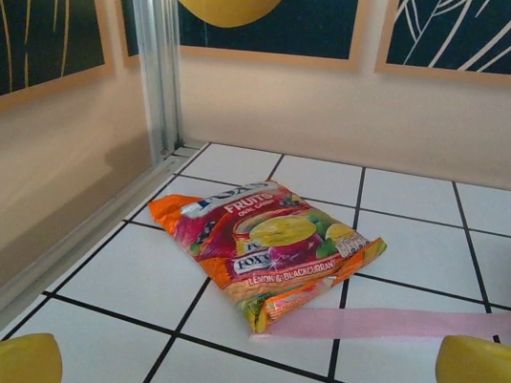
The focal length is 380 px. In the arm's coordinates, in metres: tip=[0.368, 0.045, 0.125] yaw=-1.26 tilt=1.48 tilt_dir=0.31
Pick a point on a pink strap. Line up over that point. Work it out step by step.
Pink strap: at (396, 320)
Going straight down, the gripper lands: below the image
Offset right in the image: about 0.108 m
Offset up in the image: about 0.121 m
Image right, in the arm's axes = (cos(yaw), sin(yaw)) = (cos(-1.26), sin(-1.26)) = (0.306, -0.952)
Image up, in the arm's axes = (-sin(yaw), cos(yaw)) = (0.952, 0.306)
Move = offset right * image right + offset up * image up = 0.108 * (0.306, -0.952) + 0.121 * (0.952, 0.306) = (0.148, -0.066) m
Goal = tip + move = (0.368, 0.045) + (0.148, -0.066) = (0.516, -0.021) m
Distance to move = sqrt(0.148^2 + (-0.066)^2) = 0.162 m
Lined up to begin with (within 0.02 m)? 0.162 >= 0.02, so no
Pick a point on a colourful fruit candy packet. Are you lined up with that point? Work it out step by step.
Colourful fruit candy packet: at (267, 243)
Going straight down, the gripper lands: below the image
Offset right in the image: about 0.019 m
Offset up in the image: about 0.160 m
Image right, in the arm's axes = (cos(yaw), sin(yaw)) = (cos(-1.26), sin(-1.26)) = (0.306, -0.952)
Image up, in the arm's axes = (-sin(yaw), cos(yaw)) = (0.952, 0.306)
Move = offset right * image right + offset up * image up = 0.019 * (0.306, -0.952) + 0.160 * (0.952, 0.306) = (0.158, 0.031) m
Goal = tip + move = (0.368, 0.045) + (0.158, 0.031) = (0.526, 0.076) m
Distance to move = sqrt(0.158^2 + 0.031^2) = 0.161 m
Lined up (within 0.02 m)? 0.161 >= 0.02, so no
